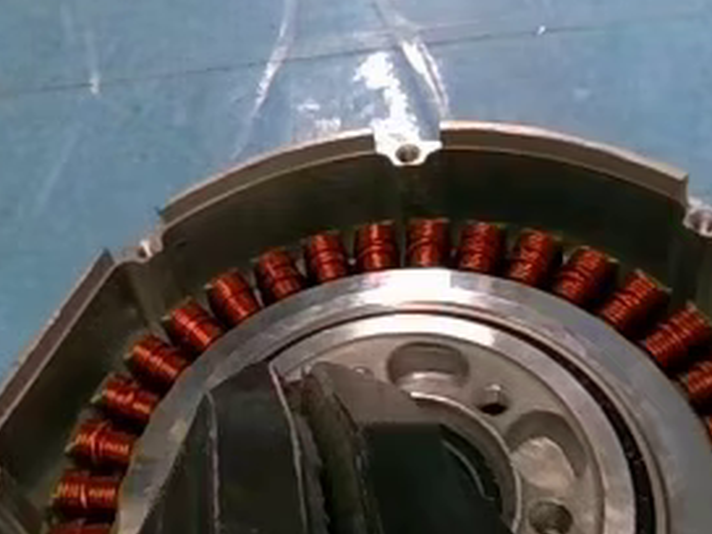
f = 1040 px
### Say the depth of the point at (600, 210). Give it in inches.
5.0 in

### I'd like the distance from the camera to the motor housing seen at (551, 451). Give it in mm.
112 mm

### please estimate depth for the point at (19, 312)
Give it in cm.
16.2 cm

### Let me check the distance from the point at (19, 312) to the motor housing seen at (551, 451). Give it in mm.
90 mm

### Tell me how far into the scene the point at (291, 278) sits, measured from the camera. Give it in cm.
12.8 cm

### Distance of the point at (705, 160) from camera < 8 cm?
no

